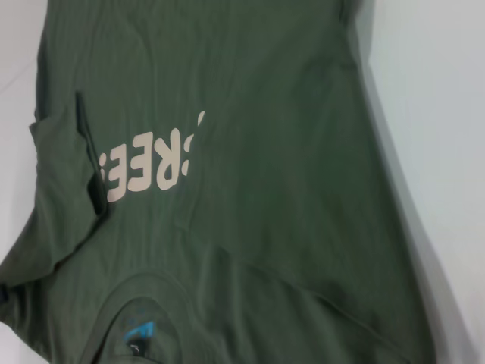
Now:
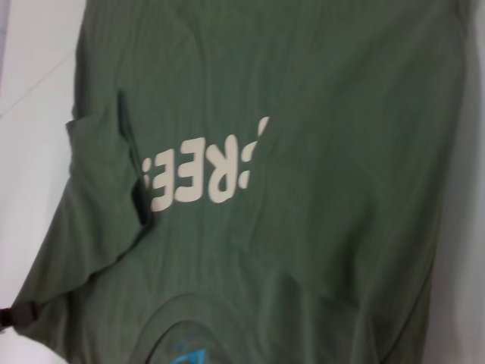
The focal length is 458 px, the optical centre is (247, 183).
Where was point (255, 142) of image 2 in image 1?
[195, 134]
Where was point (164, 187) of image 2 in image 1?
[118, 179]
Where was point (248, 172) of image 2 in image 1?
[188, 161]
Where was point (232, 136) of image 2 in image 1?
[175, 130]
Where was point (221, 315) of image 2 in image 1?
[167, 289]
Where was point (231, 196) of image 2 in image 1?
[175, 183]
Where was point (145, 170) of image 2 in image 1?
[101, 164]
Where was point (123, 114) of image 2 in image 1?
[82, 114]
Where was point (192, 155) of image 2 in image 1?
[143, 148]
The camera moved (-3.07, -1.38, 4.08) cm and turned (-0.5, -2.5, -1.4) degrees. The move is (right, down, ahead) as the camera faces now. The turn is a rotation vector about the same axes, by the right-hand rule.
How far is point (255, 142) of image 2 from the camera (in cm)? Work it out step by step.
Match in image 1: (195, 134)
Lens distortion: small
Without the rotation = (195, 134) rotated by (0.5, 2.5, 1.4) degrees = (216, 129)
Disparity in x = 216 − 255 = -39 px
Pixels from centre = 216 − 247 = -31 px
Depth = (focal length × move right − pixels from centre × move ahead) ÷ disparity = (458 × (-3.07) − (-31) × 4.08) ÷ (-39) = (-1406.06 − (-126.48)) ÷ (-39) = -1279.58 ÷ (-39) = 32.8 cm
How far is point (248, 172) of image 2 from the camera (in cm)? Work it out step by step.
Match in image 1: (188, 161)
Lens distortion: small
Without the rotation = (188, 161) rotated by (0.5, 2.5, 1.4) degrees = (209, 156)
Disparity in x = 209 − 248 = -39 px
Pixels from centre = 209 − 247 = -38 px
Depth = (focal length × move right − pixels from centre × move ahead) ÷ disparity = (458 × (-3.07) − (-38) × 4.08) ÷ (-39) = (-1406.06 − (-155.04)) ÷ (-39) = -1251.02 ÷ (-39) = 32.1 cm
